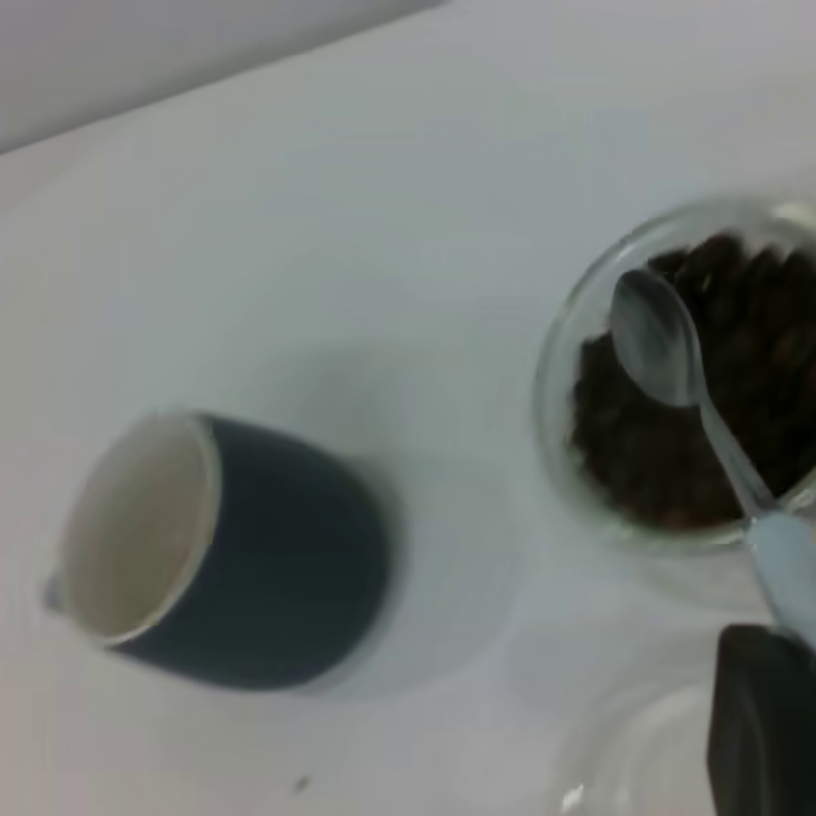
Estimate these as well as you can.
In reality, the cup is 11.2 centimetres wide.
The estimated depth of the cup from the camera is 31.9 centimetres.
